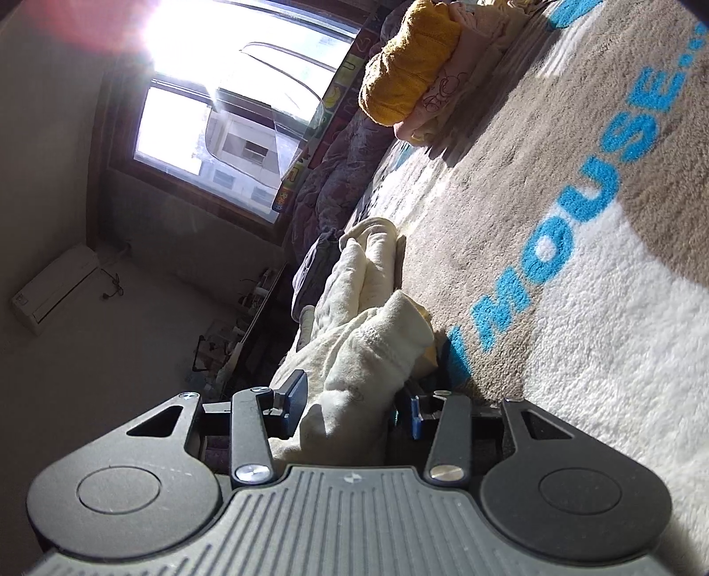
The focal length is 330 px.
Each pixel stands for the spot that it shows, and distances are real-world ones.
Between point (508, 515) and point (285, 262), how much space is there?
86.43 inches

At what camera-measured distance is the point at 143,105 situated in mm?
1638

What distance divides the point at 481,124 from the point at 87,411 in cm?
221.2

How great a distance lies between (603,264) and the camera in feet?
0.28

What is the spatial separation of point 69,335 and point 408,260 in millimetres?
2376

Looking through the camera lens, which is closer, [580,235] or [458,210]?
[580,235]

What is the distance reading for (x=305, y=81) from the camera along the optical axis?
1471 millimetres

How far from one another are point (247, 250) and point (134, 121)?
1309 mm

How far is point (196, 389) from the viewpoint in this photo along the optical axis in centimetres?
178.2

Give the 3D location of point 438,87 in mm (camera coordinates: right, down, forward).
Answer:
(111, -264, 342)

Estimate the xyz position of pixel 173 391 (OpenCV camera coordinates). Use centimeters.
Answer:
(-109.4, 56.9, 178.2)

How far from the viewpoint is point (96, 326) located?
178.9cm

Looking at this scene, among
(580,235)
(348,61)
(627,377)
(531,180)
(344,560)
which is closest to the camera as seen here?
(344,560)

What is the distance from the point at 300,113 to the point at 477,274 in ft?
6.01

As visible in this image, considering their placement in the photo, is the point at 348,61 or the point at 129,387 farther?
the point at 129,387

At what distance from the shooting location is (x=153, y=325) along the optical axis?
2.04 m

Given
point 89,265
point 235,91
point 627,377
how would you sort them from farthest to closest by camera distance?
point 89,265
point 235,91
point 627,377

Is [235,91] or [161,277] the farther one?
[161,277]

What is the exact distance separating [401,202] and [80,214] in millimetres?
2623

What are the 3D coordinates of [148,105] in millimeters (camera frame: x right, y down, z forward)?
(-1397, -1346, 1680)

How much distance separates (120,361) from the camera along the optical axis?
5.711ft

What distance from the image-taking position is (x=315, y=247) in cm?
84.4

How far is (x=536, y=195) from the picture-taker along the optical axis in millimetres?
135
